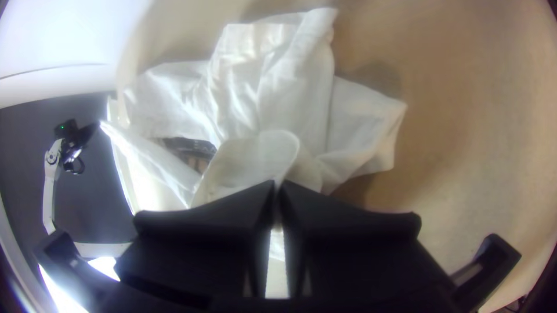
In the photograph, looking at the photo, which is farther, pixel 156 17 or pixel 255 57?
pixel 156 17

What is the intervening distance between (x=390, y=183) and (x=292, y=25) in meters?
0.171

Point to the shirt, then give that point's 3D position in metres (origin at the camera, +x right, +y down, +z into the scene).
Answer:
(278, 86), at (0.000, -0.038, 0.159)

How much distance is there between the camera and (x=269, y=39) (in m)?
0.168

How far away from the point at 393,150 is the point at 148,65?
1.653 feet

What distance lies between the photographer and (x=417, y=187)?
14.0 cm

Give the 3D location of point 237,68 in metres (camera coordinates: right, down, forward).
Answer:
(-0.040, -0.062, 0.183)

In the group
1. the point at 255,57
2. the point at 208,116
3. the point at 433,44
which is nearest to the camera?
the point at 433,44

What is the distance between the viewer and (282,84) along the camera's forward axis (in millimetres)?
158

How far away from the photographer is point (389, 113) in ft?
0.407

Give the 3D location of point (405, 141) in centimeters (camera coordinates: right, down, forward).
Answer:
(10.6, 0.7, 14.3)

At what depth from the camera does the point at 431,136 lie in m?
0.129

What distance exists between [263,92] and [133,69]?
53.1cm

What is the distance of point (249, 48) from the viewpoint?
0.173 meters

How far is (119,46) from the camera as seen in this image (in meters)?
0.639

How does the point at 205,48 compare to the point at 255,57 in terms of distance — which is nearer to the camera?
the point at 255,57

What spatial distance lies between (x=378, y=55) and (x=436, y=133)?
0.082 metres

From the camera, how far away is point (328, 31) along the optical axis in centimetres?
14.4
